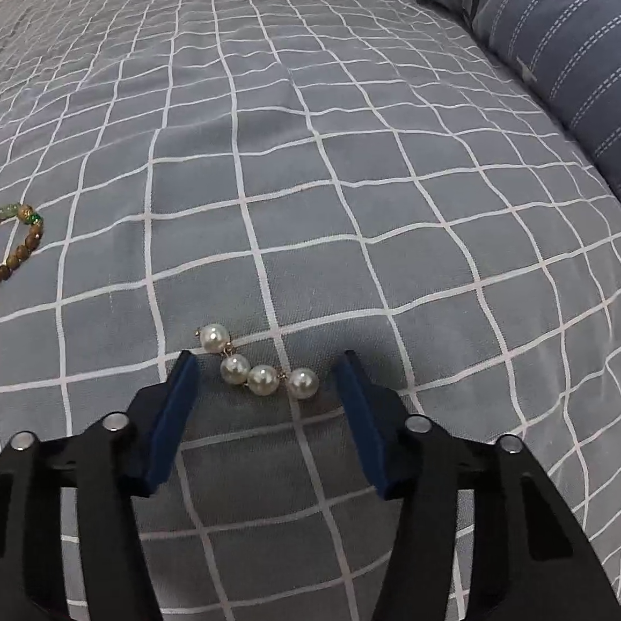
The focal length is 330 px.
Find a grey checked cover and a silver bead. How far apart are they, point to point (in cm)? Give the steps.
Grey checked cover: at (236, 125), depth ≈ 18.9 cm
Silver bead: at (302, 382), depth ≈ 11.7 cm
Difference in the image plane ≈ 13.7 cm
Depth difference = 18.9 - 11.7 = 7.2 cm
Straight-line distance = √(difference in the image plane² + depth difference²) = √(13.7² + 7.2²) = 15.5 cm
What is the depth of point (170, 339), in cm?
13.0
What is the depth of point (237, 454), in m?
0.111
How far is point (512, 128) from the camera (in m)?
0.194
